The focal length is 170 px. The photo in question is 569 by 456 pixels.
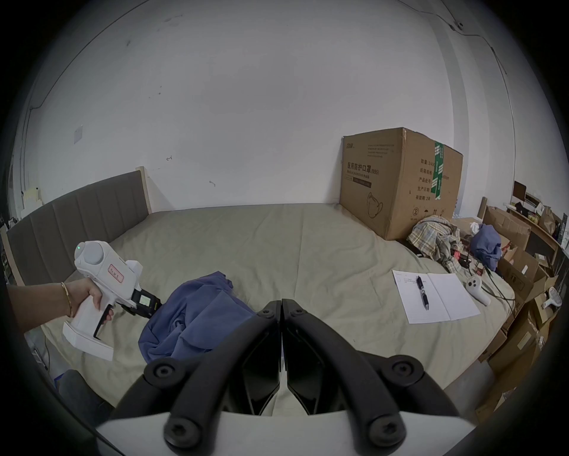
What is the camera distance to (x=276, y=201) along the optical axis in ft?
3.874

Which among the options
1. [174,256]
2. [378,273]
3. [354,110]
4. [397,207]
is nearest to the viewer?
[378,273]

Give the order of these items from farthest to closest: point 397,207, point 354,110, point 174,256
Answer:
point 354,110, point 397,207, point 174,256

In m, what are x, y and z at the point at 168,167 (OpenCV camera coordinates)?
(-0.854, -0.447, 0.996)

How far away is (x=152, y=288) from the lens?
14.88 inches

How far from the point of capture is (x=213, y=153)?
1.005 meters

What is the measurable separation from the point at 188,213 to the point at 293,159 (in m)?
0.795

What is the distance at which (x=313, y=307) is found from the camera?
36.4 cm

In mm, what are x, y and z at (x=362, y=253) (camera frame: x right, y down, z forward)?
(283, 92, 568)

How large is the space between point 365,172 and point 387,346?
822 millimetres

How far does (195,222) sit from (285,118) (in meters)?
0.860

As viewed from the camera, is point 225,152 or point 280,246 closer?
point 280,246

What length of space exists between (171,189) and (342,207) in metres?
1.253

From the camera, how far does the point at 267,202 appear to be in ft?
3.869

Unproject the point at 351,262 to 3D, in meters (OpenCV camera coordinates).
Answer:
(0.223, 0.112, 0.524)

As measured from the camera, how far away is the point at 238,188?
1.119 meters

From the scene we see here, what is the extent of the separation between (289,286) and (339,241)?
32.6 cm

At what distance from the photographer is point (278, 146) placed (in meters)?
1.032

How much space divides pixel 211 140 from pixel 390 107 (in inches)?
52.83

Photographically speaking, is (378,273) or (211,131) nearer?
(378,273)

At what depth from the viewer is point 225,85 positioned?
31.95 inches

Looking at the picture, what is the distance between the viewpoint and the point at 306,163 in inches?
43.01

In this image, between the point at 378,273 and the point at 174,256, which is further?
the point at 174,256
